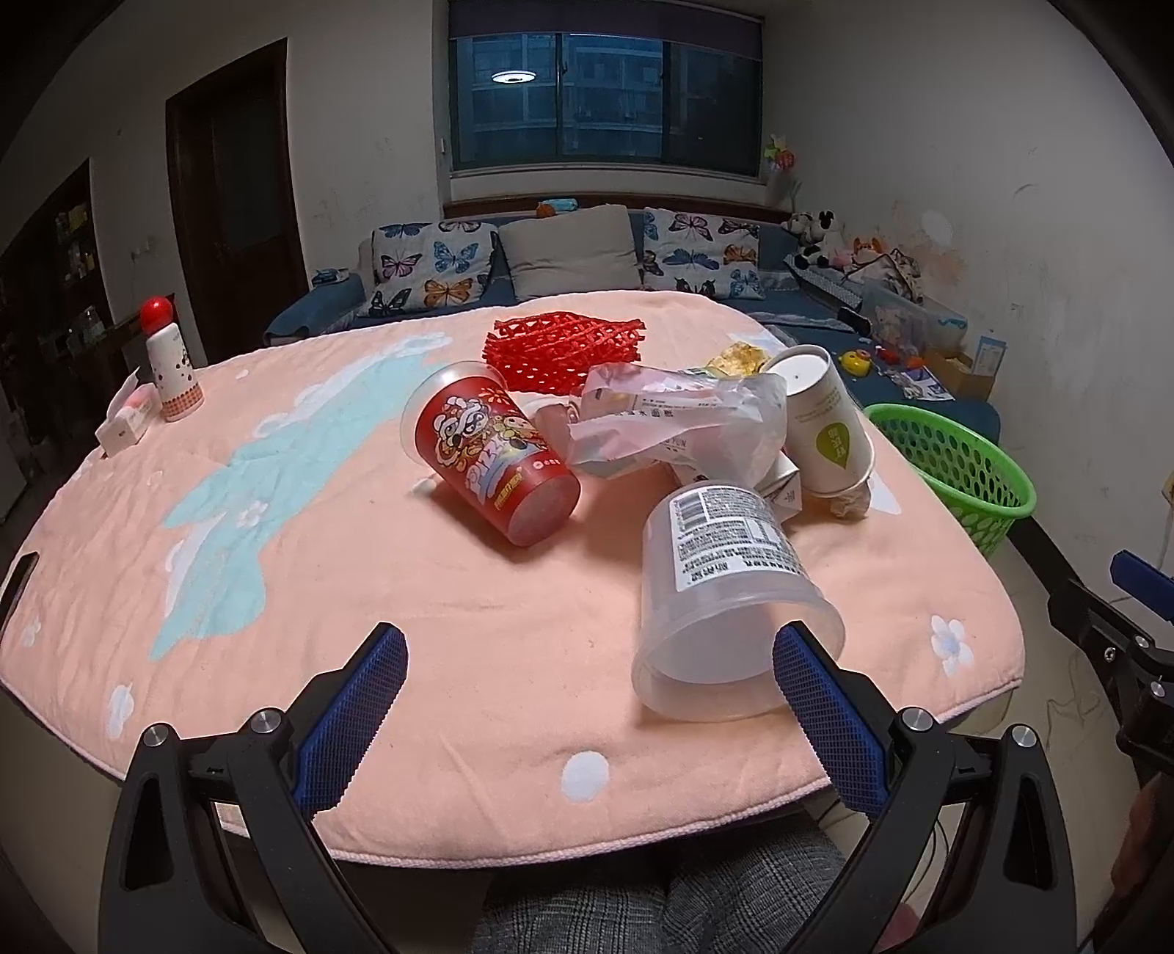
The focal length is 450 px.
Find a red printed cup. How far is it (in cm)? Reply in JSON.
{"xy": [492, 463], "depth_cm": 26.2}
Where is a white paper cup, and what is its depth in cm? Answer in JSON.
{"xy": [826, 419], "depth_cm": 24.4}
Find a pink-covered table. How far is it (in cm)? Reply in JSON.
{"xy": [367, 602], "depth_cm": 25.0}
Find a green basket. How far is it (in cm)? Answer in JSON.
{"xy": [954, 470], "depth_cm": 50.7}
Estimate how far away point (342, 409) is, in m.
0.45
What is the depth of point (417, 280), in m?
1.70
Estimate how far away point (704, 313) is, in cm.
65.2
